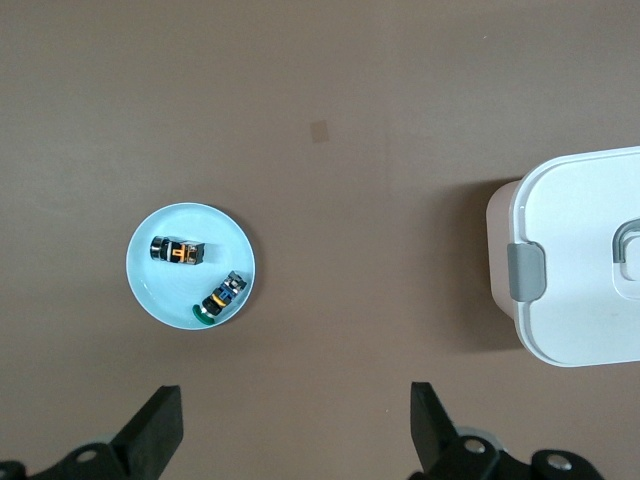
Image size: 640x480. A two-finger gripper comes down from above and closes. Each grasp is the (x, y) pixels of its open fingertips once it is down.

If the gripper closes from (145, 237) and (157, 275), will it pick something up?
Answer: No

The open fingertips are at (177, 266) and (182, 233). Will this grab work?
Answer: Yes

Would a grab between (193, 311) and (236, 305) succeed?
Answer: No

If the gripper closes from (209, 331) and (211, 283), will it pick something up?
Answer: Yes

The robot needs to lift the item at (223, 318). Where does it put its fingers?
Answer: [[204, 289], [225, 327]]

